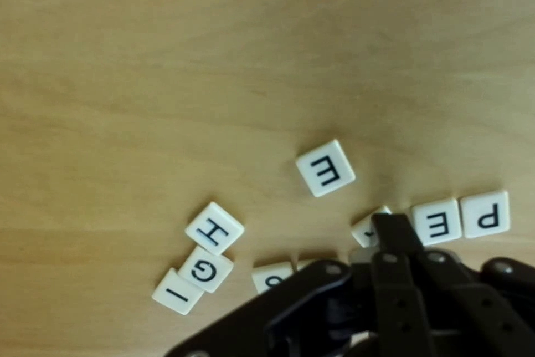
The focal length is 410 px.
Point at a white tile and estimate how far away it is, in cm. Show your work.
Pixel: (323, 164)
Edges: (304, 179), (346, 158)
Apparent size = sqrt((346 - 304)^2 + (179 - 158)^2) = 47 px
Physical size ≈ 1.9 cm
Depth = focal length * physical size / apparent size = 410 * 1.9 / 47 = 16.6 cm
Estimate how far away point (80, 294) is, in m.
0.194
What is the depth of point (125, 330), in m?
0.203
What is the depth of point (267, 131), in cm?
16.0
